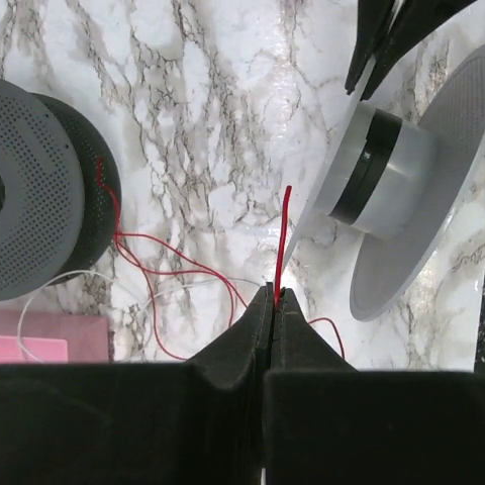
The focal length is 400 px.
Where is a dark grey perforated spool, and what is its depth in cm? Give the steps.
Position in the image: (23, 243)
Opposite edges: (33, 96), (33, 289)
Apparent size = 289 − 96 = 193 px
True size ≈ 16.7 cm
Depth = focal length × true size / apparent size = 400 × 16.7 / 193 = 34.6 cm
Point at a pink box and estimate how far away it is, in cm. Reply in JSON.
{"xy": [57, 337], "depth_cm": 35.2}
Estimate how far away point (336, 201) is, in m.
0.258
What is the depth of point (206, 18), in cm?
37.4
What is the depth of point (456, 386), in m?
0.033
